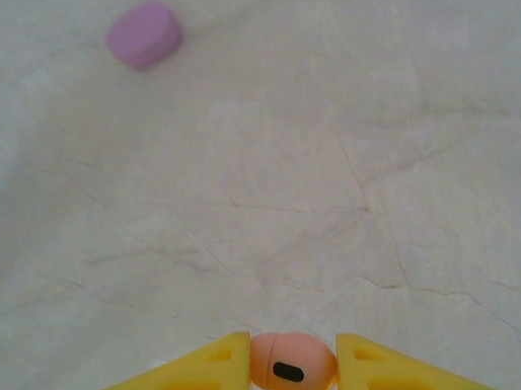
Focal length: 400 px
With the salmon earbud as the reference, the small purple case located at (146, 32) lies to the left in the picture.
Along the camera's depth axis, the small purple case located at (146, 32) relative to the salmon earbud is farther.
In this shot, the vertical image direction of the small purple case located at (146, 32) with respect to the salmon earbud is up.
